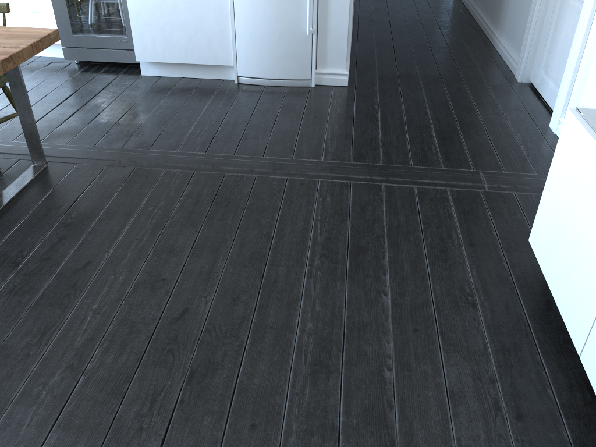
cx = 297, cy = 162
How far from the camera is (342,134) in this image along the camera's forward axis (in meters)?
3.27

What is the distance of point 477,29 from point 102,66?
147 inches

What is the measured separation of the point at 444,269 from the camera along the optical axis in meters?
2.19

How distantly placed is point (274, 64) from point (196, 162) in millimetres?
1262

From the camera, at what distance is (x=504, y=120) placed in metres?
3.47

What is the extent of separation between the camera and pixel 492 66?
4.41 m

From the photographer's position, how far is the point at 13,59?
2.40 m

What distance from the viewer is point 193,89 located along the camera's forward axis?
389 cm

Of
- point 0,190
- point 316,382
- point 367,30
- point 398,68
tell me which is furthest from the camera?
point 367,30

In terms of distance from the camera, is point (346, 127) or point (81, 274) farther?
point (346, 127)

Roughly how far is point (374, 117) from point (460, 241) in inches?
53.1

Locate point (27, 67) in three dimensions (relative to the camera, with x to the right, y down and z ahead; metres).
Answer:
(-2.27, -0.79, 4.29)

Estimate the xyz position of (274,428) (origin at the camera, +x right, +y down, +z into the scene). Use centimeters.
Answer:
(-7, 81, 156)

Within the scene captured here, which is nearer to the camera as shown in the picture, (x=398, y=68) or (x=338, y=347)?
(x=338, y=347)

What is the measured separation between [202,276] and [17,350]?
701mm

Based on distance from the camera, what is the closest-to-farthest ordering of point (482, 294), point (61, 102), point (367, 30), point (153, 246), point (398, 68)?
point (482, 294) → point (153, 246) → point (61, 102) → point (398, 68) → point (367, 30)

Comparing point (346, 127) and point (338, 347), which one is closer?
point (338, 347)

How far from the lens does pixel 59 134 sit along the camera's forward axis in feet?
10.6

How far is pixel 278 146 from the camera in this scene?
3129 mm

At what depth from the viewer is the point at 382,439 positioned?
1.54 meters

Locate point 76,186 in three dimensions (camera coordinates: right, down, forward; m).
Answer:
(-1.18, 0.13, 2.73)

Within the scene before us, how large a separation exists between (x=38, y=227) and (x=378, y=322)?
163cm

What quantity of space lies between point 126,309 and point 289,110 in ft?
6.38
